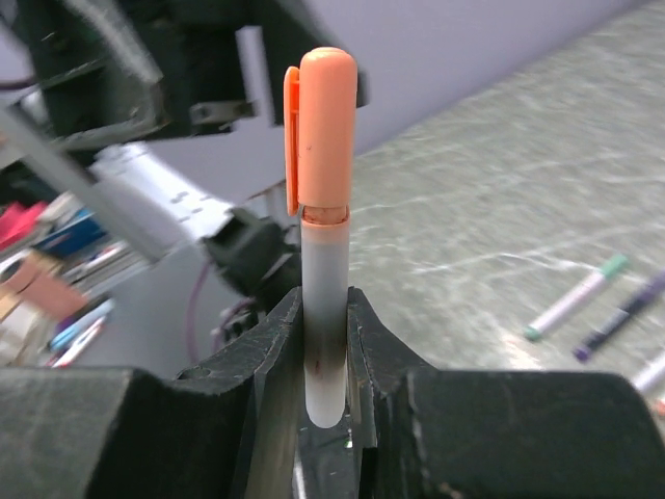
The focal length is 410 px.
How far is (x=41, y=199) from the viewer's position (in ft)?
3.497

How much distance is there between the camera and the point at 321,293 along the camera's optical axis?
12.3 cm

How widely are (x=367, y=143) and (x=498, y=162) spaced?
26.5 centimetres

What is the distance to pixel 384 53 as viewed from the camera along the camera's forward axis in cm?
66.6

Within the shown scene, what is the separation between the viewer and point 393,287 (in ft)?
1.649

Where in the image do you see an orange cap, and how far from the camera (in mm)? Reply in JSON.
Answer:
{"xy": [322, 125], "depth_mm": 106}

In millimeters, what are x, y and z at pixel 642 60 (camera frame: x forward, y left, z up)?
(585, -438, 270)

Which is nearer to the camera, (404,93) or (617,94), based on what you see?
(617,94)

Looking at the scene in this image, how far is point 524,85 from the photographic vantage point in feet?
2.186

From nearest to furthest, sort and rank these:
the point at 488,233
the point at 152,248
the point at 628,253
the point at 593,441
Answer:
1. the point at 593,441
2. the point at 628,253
3. the point at 488,233
4. the point at 152,248

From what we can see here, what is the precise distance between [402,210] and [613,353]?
0.315m

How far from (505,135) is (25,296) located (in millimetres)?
837

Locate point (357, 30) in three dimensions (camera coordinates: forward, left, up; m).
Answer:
(0.636, -0.028, 0.339)

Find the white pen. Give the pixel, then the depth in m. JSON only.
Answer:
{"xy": [324, 312], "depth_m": 0.126}

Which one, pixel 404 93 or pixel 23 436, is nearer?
pixel 23 436

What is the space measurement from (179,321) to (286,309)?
574mm

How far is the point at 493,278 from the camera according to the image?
45.1 centimetres

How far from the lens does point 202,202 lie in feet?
1.557

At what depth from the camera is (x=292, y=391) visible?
0.100 m
